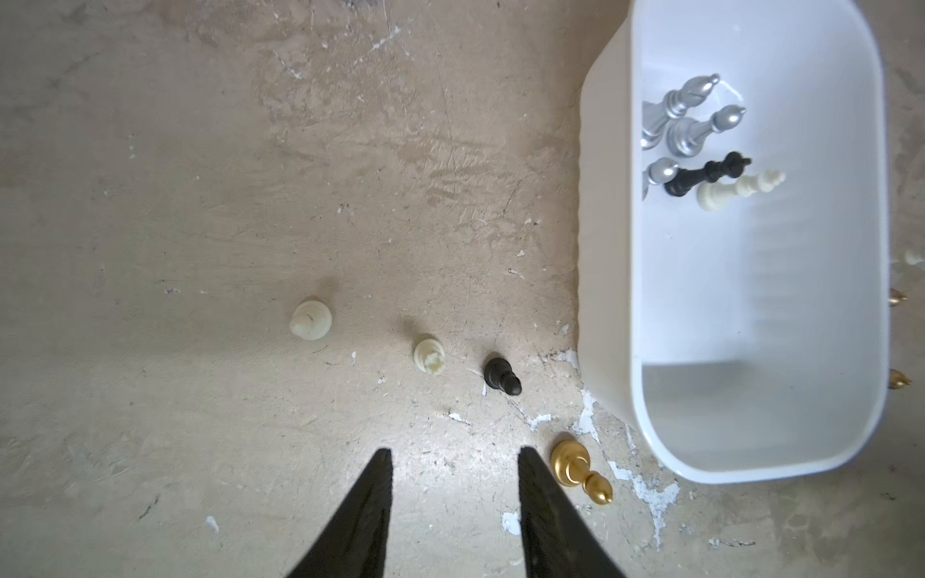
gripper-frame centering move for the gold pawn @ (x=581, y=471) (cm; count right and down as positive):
7, 9
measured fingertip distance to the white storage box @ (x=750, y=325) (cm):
25
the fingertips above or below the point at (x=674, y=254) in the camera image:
below
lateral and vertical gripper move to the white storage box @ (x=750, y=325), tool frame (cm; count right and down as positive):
21, 4
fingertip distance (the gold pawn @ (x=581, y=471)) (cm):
13
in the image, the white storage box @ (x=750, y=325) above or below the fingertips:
above
